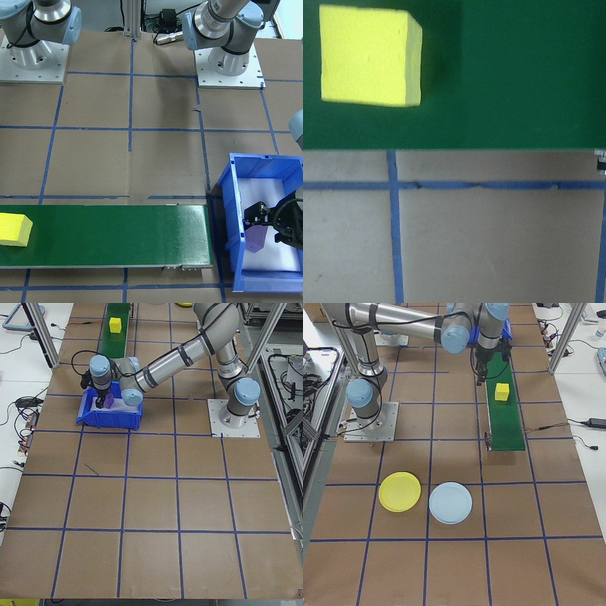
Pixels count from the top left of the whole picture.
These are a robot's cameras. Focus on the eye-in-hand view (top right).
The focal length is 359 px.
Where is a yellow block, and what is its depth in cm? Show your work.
Position in the image: (369, 55)
Edge pixels: (321, 54), (421, 57)
Size in pixels = √((421 - 321)² + (57 - 54)²) = 100 px
Actual size ≈ 7.6 cm
Distance = focal length · actual size / size in pixels = 359 · 7.6 / 100 = 27.3 cm
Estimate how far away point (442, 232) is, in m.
0.41
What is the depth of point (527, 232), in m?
0.41
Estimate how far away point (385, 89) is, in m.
0.26
